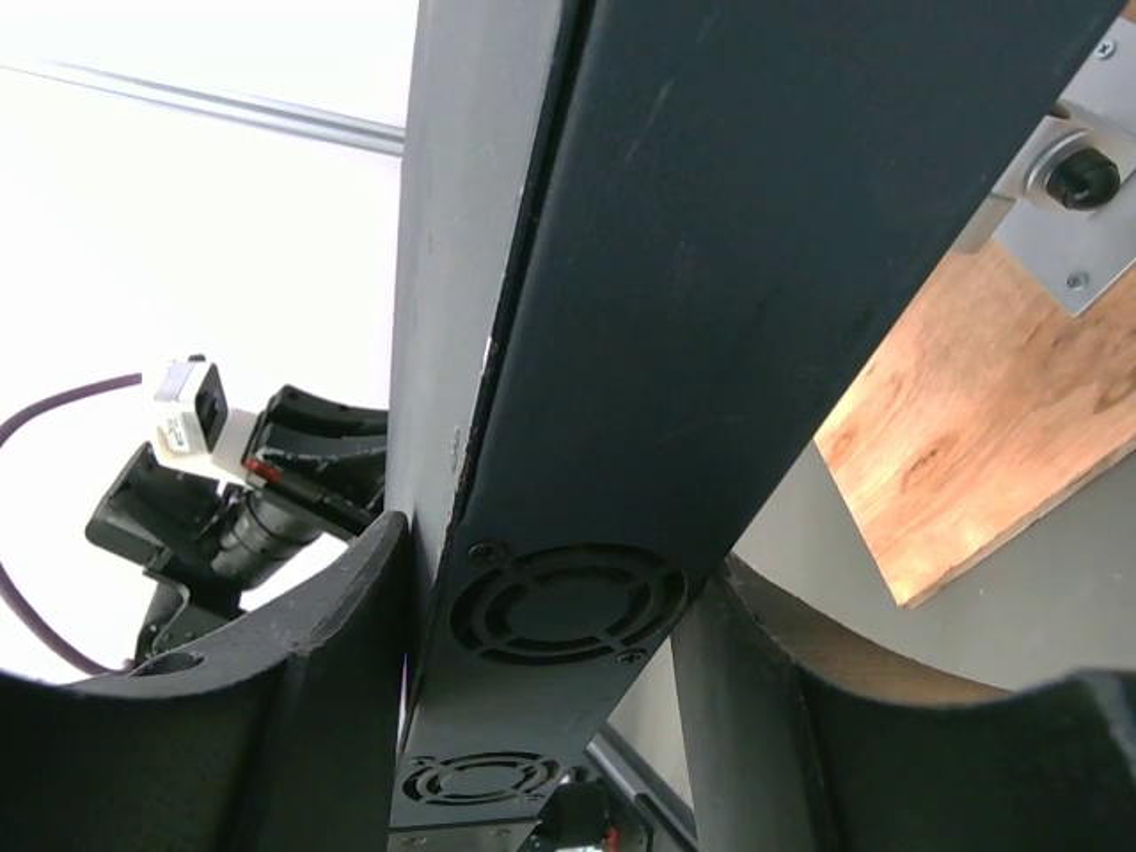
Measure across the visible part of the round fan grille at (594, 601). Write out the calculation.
Real span ≈ 3.7 cm
Edges: (452, 619), (686, 590)
Apparent span = √((686 - 452)² + (619 - 590)²) = 236 px
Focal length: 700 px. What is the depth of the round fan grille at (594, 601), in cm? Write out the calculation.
Depth = focal length × real span / apparent span = 700 × 3.7 / 236 = 11.0 cm
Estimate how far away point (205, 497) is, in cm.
45.2
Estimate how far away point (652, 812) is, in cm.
65.8
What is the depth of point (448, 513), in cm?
9.0
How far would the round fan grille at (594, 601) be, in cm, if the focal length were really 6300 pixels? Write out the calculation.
Depth = focal length × real span / apparent span = 6300 × 3.7 / 236 = 98.8 cm
